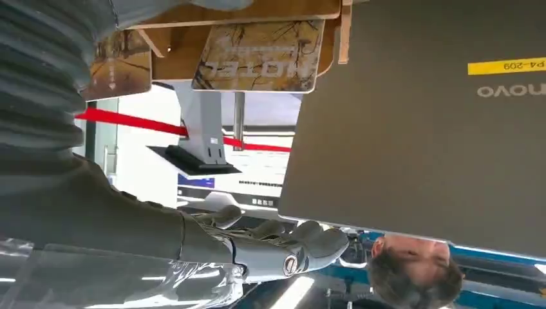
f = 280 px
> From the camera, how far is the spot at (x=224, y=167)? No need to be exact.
5 ft.
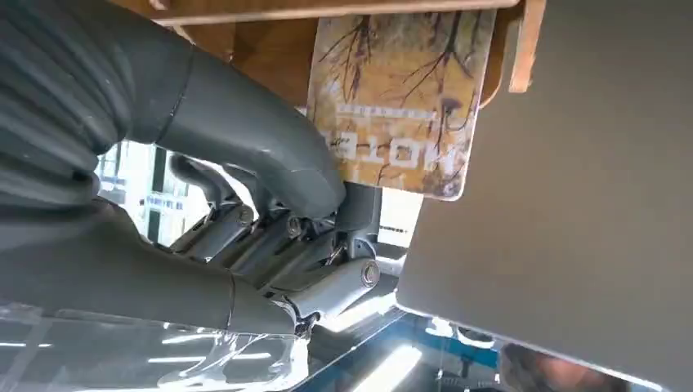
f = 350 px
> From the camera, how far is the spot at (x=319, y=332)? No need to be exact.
15 ft.
